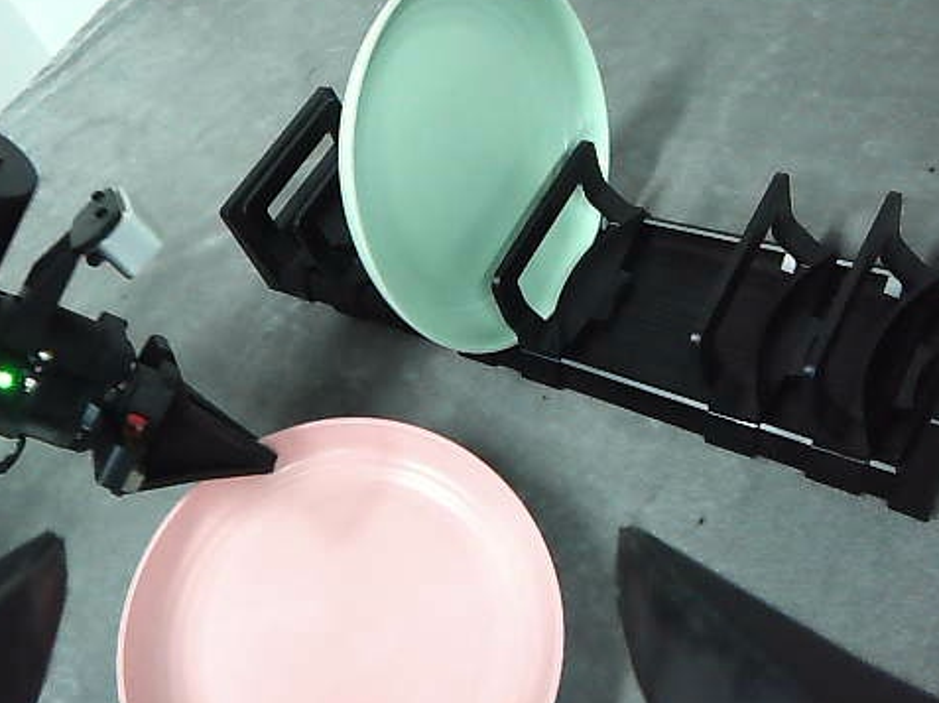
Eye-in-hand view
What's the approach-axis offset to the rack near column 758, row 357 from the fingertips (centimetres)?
28.6 centimetres or so.
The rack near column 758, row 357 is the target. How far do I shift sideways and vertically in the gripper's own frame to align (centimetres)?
It's 19.7 centimetres right and 8.5 centimetres down in the gripper's frame.
